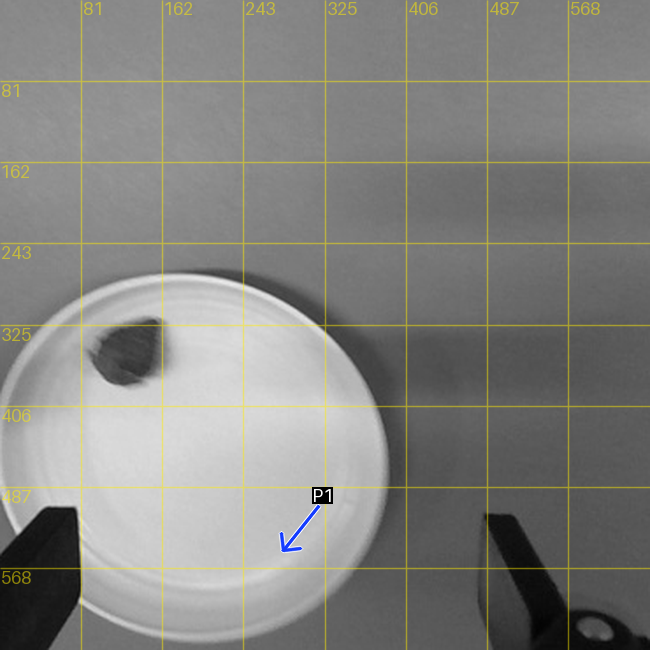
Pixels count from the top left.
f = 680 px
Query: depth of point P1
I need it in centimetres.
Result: 36.9 cm
